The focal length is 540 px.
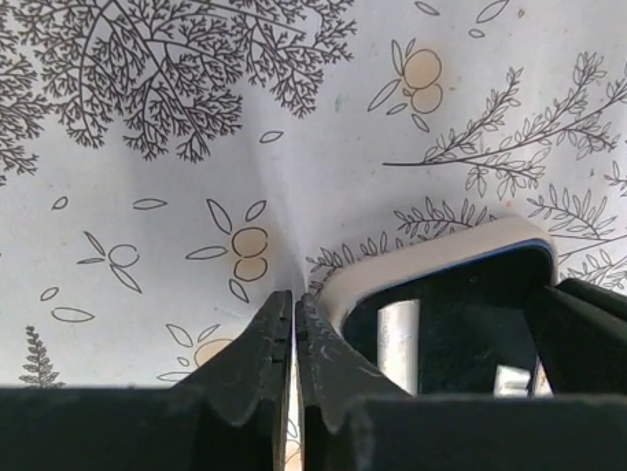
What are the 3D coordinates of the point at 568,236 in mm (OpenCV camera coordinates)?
(84, 0, 177)

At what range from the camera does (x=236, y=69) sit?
0.118 meters

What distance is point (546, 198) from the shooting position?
0.166m

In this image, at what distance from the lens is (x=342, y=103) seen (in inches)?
5.10

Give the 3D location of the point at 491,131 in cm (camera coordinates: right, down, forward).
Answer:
(4.9, -2.9, 14.8)

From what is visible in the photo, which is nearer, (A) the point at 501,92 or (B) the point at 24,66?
(B) the point at 24,66

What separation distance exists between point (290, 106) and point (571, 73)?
0.080m

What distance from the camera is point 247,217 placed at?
13.6cm

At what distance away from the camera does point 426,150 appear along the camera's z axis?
144mm

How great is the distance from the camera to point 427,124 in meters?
0.140

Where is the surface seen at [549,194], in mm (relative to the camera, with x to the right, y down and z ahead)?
(72, -13, 165)

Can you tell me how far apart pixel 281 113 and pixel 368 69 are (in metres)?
0.023

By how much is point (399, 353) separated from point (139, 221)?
0.083 meters

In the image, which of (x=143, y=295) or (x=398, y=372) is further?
(x=398, y=372)

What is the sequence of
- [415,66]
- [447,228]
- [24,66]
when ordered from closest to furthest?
1. [24,66]
2. [415,66]
3. [447,228]

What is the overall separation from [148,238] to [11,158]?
3.5 cm

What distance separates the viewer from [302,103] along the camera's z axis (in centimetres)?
12.6

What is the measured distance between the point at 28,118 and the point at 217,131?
0.040m

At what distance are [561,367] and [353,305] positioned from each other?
6.1 cm

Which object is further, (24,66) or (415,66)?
(415,66)

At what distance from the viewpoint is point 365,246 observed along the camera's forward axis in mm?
152

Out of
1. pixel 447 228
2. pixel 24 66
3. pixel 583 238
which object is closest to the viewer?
pixel 24 66

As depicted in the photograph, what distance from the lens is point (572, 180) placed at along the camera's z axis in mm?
166
